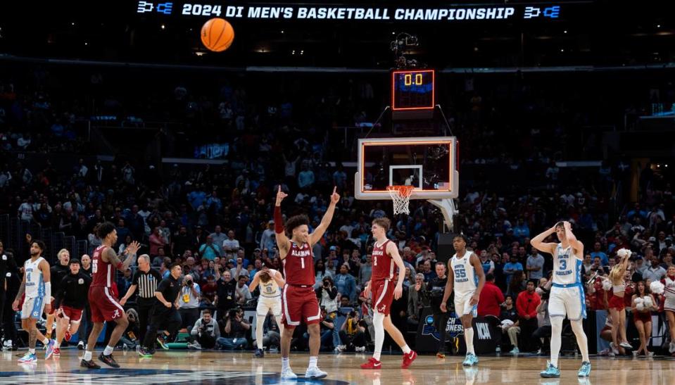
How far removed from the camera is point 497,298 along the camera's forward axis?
20.0 metres

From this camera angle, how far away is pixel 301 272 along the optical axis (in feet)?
40.3

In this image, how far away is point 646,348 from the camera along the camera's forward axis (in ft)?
62.7

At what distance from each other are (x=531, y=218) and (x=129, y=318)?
42.7ft

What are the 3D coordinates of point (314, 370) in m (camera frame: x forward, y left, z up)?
(12.19, 0.30, -2.34)

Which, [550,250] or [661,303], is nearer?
[550,250]

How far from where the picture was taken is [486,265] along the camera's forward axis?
22391 mm

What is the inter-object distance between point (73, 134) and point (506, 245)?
17004 millimetres

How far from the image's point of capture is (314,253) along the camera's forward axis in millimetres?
25312

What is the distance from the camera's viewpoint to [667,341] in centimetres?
1958

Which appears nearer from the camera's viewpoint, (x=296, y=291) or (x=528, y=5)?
(x=296, y=291)

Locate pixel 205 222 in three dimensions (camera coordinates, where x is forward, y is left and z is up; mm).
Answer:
(29312, 4157, -934)

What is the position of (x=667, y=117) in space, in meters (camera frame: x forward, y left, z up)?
(35.09, -12.48, 2.85)

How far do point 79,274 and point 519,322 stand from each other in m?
9.29

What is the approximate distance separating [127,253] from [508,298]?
9.11m

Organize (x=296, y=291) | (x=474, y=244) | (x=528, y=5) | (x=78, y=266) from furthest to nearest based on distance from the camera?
(x=528, y=5), (x=474, y=244), (x=78, y=266), (x=296, y=291)

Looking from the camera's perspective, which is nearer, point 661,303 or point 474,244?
point 661,303

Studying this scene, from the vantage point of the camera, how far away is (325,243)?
26641 millimetres

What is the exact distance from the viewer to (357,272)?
23469 millimetres

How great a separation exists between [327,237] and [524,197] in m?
7.88

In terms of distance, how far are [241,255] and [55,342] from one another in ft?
22.2

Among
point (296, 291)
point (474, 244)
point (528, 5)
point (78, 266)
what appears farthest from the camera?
point (528, 5)

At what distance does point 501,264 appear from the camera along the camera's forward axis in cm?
2330
